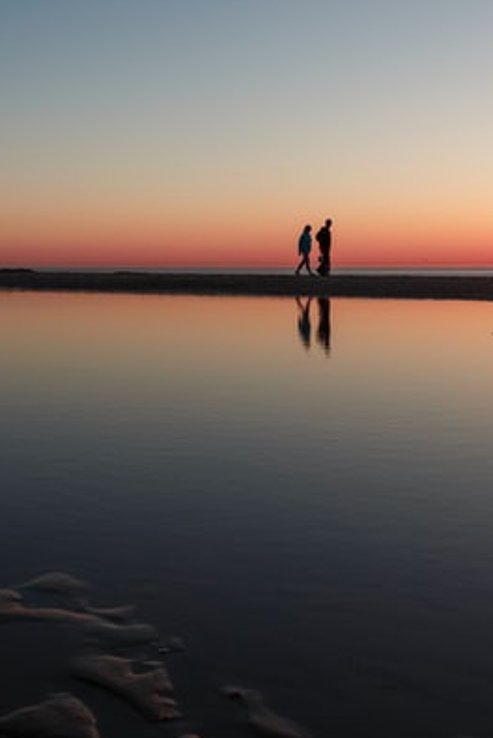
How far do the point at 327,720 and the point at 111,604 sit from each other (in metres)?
2.04

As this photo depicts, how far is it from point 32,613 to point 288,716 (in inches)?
81.2

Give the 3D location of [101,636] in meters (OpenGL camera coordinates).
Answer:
(-0.92, -1.69, -5.94)

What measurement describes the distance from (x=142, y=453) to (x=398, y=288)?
4017 centimetres

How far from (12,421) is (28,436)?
1.21 meters

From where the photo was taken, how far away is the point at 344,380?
17450mm

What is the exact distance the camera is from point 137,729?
192 inches

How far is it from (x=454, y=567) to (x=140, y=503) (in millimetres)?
3171

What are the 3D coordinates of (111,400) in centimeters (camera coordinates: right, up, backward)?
(-221, -52, -1509)

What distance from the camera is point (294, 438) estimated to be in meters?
12.2

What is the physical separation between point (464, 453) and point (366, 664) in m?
6.14

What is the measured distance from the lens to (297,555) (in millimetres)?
7500

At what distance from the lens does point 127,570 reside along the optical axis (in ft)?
23.4

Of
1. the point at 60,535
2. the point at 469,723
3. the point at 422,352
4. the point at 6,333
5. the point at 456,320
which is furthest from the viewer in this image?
the point at 456,320

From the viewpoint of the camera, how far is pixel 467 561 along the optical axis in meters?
7.43

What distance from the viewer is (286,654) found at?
18.8 feet

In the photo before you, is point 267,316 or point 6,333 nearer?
point 6,333

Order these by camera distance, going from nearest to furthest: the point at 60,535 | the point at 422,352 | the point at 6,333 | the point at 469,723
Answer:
1. the point at 469,723
2. the point at 60,535
3. the point at 422,352
4. the point at 6,333

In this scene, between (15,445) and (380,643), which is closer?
(380,643)

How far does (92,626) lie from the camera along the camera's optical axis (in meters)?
6.07

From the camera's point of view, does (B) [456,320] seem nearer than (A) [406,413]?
No

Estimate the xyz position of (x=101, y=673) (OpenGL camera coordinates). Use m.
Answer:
(-0.84, -1.76, -5.43)

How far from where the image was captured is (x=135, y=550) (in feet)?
25.0
